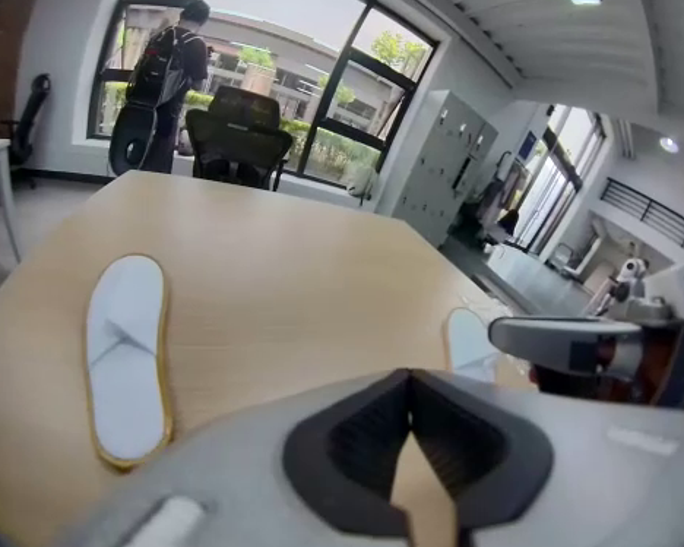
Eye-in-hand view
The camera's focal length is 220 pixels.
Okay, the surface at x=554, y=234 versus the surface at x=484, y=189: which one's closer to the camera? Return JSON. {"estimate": "surface at x=484, y=189"}
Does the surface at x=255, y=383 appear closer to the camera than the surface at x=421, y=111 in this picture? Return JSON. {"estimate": true}
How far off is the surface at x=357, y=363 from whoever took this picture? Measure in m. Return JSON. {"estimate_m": 0.27}
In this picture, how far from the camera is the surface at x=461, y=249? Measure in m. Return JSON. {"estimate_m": 2.89}
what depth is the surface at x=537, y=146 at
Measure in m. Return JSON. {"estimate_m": 2.51}
